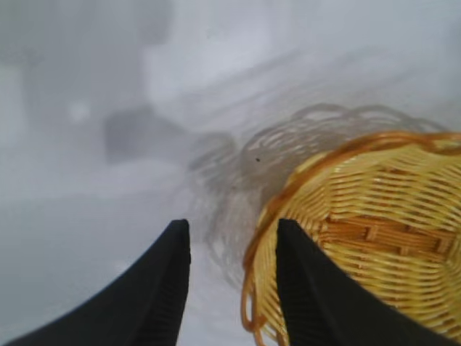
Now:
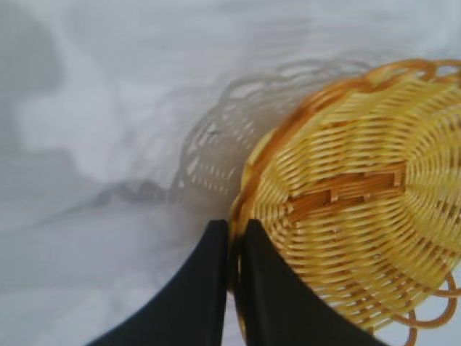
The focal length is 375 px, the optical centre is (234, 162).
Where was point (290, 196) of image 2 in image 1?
moved
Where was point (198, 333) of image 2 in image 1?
on the gripper
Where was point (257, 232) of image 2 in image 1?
on the gripper
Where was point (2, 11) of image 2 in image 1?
out of view
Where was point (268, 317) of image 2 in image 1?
on the gripper
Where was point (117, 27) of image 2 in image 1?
out of view
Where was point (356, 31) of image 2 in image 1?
out of view
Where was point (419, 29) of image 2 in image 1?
out of view
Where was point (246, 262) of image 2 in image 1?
on the gripper
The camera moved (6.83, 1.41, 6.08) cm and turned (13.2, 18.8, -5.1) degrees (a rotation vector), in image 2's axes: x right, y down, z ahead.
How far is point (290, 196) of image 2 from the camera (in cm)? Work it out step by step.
Match in image 1: it moved, so can't triangulate
Depth ~ 16.5 cm
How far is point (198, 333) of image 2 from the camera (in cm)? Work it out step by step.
Match in image 1: it moves with the camera, so can't triangulate
Depth ~ 6.4 cm
